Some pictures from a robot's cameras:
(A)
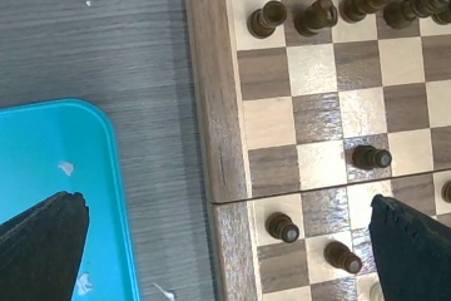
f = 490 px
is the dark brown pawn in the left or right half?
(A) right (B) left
A
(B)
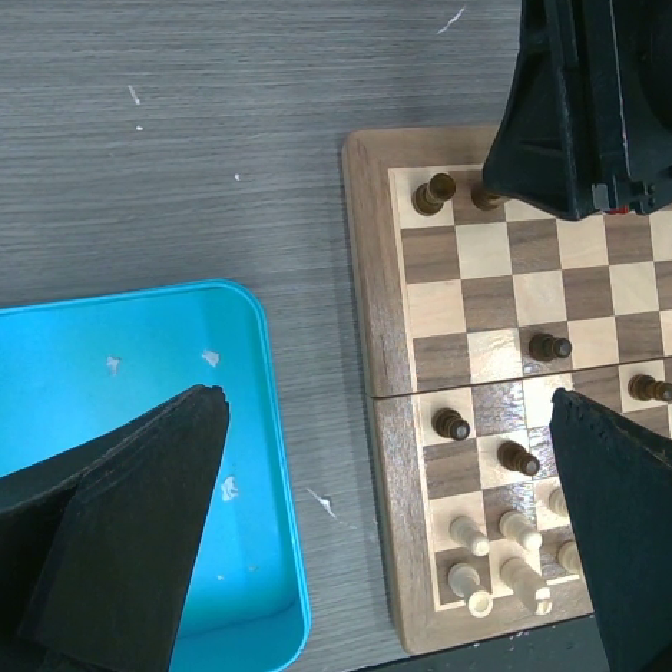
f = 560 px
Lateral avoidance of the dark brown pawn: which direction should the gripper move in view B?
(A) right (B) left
B
